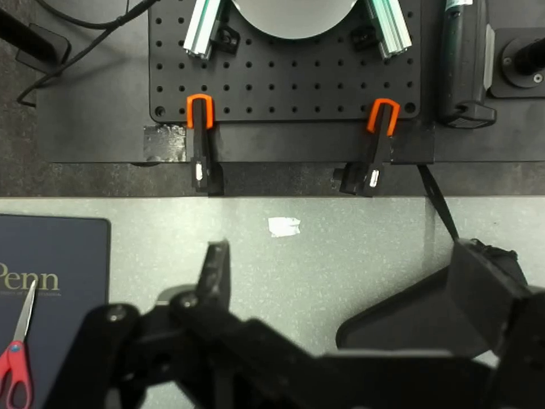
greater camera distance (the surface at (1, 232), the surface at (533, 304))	surface at (1, 232)
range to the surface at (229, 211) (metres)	0.55
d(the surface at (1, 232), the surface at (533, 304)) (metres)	0.60
